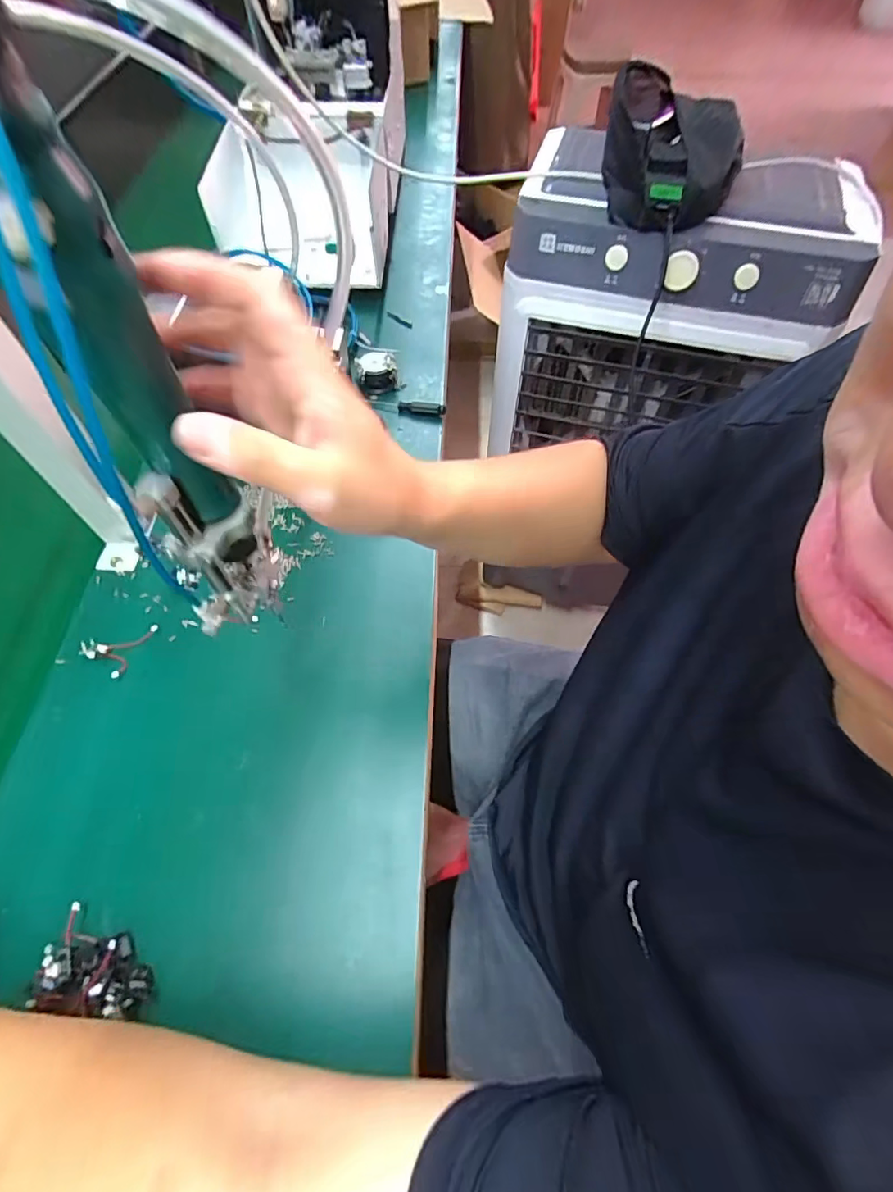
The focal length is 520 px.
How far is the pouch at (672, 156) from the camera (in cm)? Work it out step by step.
Edges: (642, 60), (642, 232)
True size ≈ 19.6 cm
Size in pixels = 232 - 60 = 172 px
Distance = focal length × true size / size in pixels = 520 × 19.6 / 172 = 59.3 cm
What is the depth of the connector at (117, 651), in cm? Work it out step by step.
Edges: (80, 652), (159, 630)
True size ≈ 7.6 cm
Size in pixels = √((159 - 80)² + (652 - 630)²) = 82 px
Distance = focal length × true size / size in pixels = 520 × 7.6 / 82 = 48.2 cm
